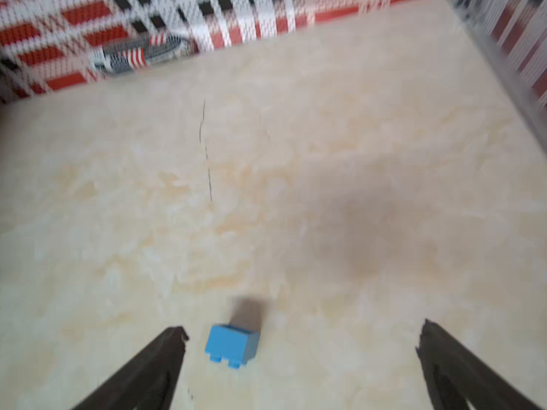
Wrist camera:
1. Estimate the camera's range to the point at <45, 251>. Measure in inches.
12.5 in
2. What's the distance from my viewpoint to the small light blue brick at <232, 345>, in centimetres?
19.8 cm
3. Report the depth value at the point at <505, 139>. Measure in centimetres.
22.7 cm
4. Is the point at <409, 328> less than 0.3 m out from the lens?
Yes
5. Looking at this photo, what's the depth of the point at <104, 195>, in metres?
0.331 m
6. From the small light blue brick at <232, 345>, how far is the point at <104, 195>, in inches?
9.8 in
